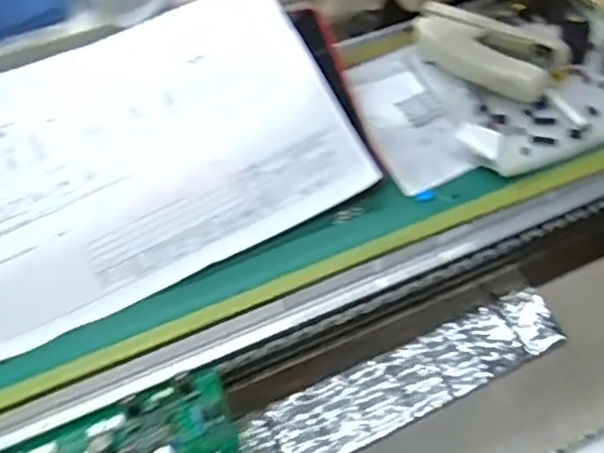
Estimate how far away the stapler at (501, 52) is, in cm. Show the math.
Edge pixels: (413, 31), (570, 63)
Physical size ≈ 12.6 cm
Apparent size = sqrt((570 - 413)^2 + (63 - 31)^2) = 160 px
Focal length ≈ 680 px
Depth = focal length * physical size / apparent size = 680 * 12.6 / 160 = 53.5 cm
